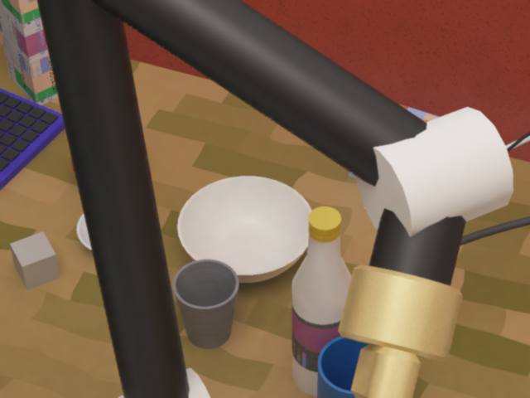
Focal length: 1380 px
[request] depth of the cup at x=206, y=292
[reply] ~146 centimetres.
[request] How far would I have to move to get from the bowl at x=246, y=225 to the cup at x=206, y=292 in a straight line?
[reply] ~13 centimetres.
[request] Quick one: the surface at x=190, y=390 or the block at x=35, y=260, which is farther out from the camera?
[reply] The block at x=35, y=260.
